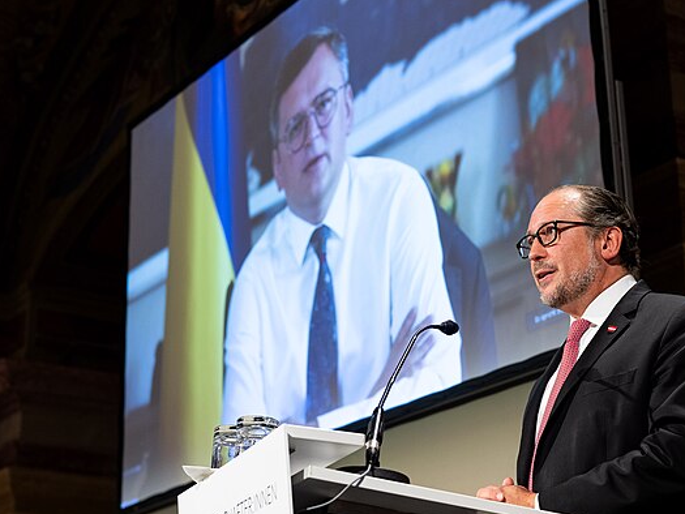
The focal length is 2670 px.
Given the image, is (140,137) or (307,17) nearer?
(307,17)

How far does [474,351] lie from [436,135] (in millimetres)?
1028

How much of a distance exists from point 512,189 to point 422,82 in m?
1.02

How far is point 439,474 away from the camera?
9.05 m

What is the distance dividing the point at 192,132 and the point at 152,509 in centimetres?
173

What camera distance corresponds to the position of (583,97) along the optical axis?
7.82m

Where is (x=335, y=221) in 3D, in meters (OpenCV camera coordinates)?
(-0.02, -0.13, 9.77)

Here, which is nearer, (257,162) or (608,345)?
(608,345)

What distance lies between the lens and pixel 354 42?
9.91m

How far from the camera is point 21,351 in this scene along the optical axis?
18.8 m

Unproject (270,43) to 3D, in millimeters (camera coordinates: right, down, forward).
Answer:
(-293, -872, 10900)

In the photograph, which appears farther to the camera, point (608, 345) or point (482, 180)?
point (482, 180)

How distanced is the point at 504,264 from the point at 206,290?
3040 millimetres

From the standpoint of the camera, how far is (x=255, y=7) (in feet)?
41.4

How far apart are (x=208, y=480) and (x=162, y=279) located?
712 centimetres

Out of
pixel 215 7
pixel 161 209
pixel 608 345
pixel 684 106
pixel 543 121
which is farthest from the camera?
pixel 215 7

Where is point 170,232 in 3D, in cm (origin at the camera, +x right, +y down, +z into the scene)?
(-76, -11, 1171)

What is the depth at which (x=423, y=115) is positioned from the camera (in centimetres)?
913

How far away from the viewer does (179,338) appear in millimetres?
11308

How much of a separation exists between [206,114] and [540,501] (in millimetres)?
7128

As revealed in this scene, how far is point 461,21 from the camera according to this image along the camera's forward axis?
901 cm

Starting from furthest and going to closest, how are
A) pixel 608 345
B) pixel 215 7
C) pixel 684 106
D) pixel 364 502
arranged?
1. pixel 215 7
2. pixel 684 106
3. pixel 608 345
4. pixel 364 502

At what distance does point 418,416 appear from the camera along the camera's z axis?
27.9ft
